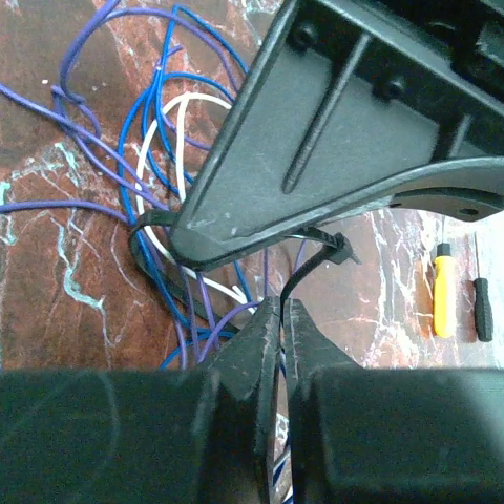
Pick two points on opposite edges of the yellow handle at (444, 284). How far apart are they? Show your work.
True size ≈ 7.4 cm
Endpoints: (444, 255), (444, 337)
Size in the image = 337 - 255 = 82 px
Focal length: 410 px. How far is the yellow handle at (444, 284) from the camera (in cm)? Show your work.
Depth = focal length * true size / size in the image = 410 * 7.4 / 82 = 37.0 cm
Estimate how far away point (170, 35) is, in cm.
17.9
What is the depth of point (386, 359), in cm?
27.4
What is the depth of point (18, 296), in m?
0.11
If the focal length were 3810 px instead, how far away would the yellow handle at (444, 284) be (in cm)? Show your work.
Depth = focal length * true size / size in the image = 3810 * 7.4 / 82 = 343.8 cm
